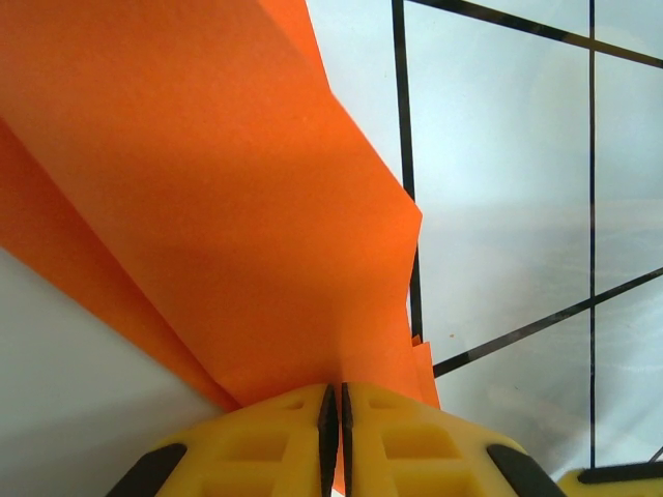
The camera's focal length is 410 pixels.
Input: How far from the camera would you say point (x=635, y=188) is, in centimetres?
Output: Depth: 18.3 cm.
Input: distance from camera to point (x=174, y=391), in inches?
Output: Close to 3.0 in.
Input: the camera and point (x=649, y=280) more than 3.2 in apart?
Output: Yes
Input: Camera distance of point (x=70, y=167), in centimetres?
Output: Approximately 6.1 cm.
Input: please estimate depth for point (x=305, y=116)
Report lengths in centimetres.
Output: Somewhere near 8.1 cm.
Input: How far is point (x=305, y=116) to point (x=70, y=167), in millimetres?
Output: 42 mm or so.
